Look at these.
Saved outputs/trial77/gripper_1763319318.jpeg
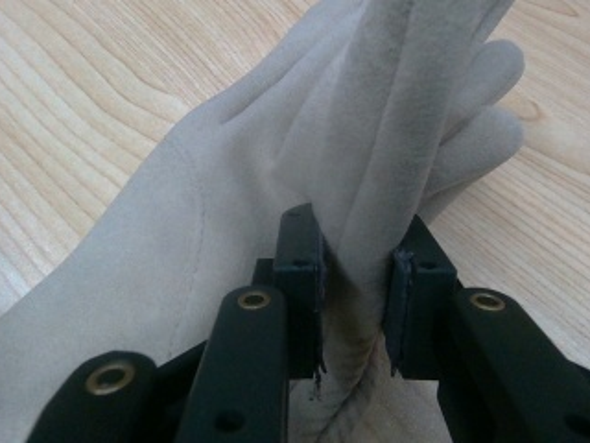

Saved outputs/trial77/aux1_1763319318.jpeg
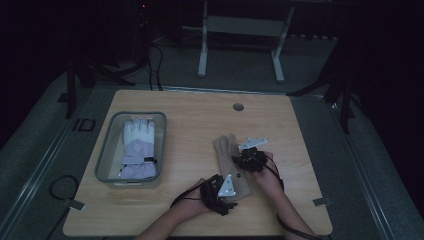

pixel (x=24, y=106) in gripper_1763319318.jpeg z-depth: 0.149 metres.
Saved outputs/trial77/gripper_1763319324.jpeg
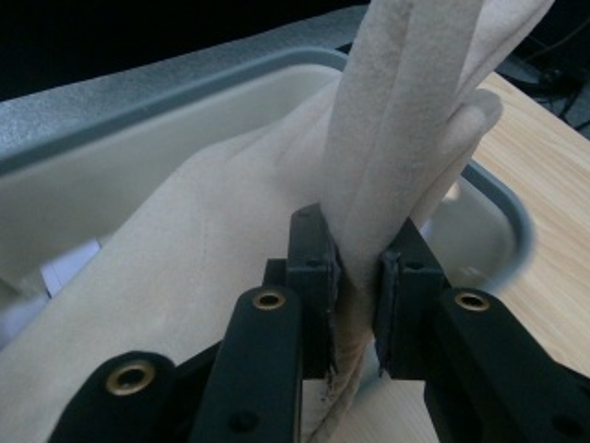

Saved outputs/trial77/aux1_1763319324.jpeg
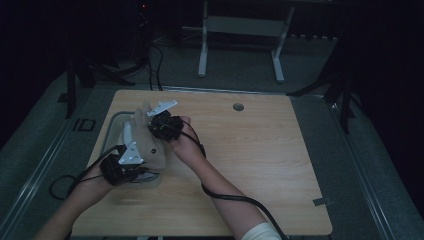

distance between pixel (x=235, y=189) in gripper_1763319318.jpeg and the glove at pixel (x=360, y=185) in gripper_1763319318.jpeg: 0.042 metres.
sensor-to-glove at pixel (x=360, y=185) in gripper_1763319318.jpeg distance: 0.082 metres.
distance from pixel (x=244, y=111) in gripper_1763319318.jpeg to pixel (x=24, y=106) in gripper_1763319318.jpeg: 0.084 metres.
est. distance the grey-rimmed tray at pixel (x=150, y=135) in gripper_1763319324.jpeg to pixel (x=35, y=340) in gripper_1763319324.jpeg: 0.169 metres.
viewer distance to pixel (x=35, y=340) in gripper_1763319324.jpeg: 0.094 metres.
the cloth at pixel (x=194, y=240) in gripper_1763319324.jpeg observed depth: 0.103 metres.
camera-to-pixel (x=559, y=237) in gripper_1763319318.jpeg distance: 0.128 metres.
